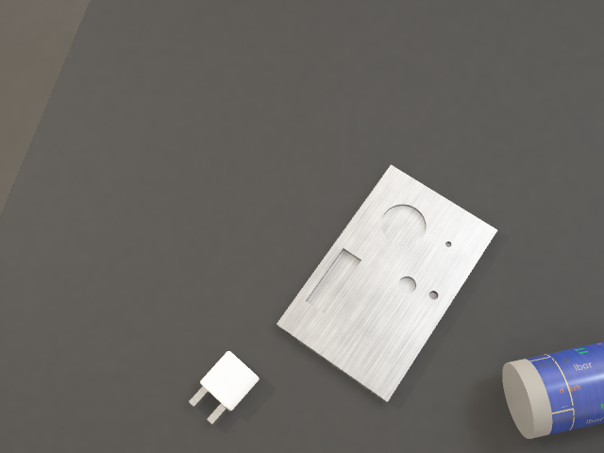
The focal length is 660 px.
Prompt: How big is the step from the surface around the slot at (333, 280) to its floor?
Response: ~0.006 m

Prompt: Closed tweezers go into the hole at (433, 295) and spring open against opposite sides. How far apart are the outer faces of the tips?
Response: ~0.008 m

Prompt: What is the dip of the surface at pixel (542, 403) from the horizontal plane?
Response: ~13°

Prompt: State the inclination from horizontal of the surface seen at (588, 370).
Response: ~19°

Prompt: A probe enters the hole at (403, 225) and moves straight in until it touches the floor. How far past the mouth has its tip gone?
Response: ~0.004 m

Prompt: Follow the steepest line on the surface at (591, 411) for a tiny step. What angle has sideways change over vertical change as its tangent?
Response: ~48°

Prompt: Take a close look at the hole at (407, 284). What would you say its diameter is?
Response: ~0.016 m

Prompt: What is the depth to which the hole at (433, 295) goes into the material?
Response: ~0.007 m

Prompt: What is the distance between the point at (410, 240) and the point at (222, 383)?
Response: ~0.216 m

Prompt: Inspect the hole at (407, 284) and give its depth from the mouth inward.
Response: ~0.006 m

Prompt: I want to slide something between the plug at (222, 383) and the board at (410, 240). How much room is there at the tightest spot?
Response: ~0.045 m

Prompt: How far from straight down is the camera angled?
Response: ~19°

